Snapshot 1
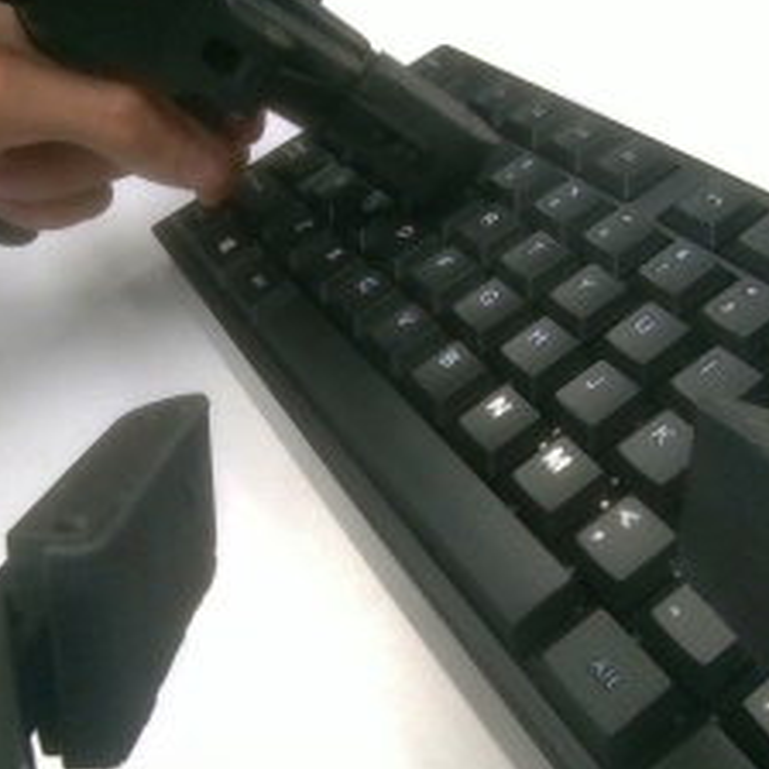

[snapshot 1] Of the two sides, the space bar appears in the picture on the right.
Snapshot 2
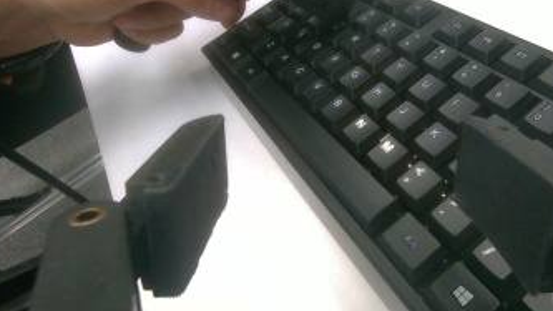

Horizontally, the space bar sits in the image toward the right.
